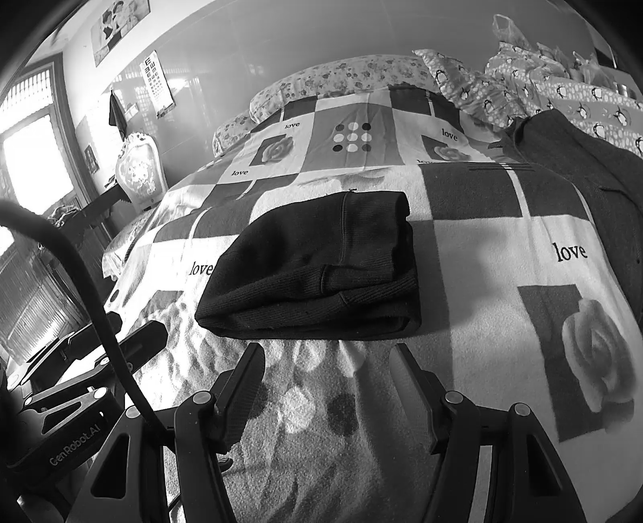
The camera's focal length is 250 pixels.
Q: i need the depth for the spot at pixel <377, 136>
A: Measured from the camera, the spot at pixel <377, 136> is 59.8 cm away.
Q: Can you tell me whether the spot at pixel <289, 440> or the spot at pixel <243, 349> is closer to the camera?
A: Depth-wise, of the spot at pixel <289, 440> and the spot at pixel <243, 349>, the nearer is the spot at pixel <289, 440>.
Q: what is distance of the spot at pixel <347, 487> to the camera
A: The spot at pixel <347, 487> appears at a camera distance of 11.6 cm.
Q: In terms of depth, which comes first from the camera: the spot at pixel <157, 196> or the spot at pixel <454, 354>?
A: Between the spot at pixel <157, 196> and the spot at pixel <454, 354>, the one closer to the camera is the spot at pixel <454, 354>.
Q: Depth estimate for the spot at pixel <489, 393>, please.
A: The spot at pixel <489, 393> sits 13.5 cm from the camera.
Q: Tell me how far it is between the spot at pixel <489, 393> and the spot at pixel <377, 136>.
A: From the spot at pixel <489, 393> to the spot at pixel <377, 136> it is 68.2 cm.
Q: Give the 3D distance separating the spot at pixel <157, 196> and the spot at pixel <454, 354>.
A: A string stretched from the spot at pixel <157, 196> to the spot at pixel <454, 354> would measure 176.3 cm.
